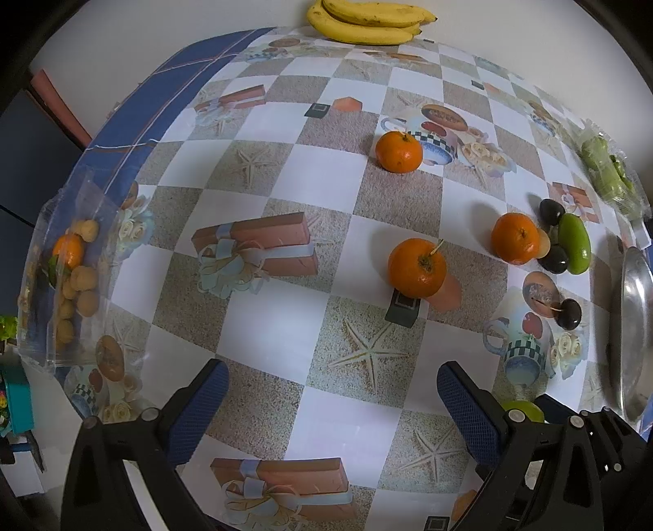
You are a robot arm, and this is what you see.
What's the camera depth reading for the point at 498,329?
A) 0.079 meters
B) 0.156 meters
B)
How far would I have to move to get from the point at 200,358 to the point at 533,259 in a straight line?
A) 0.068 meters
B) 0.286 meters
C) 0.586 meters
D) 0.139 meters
B)
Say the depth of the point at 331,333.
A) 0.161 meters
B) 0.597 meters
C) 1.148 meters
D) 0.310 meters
A)
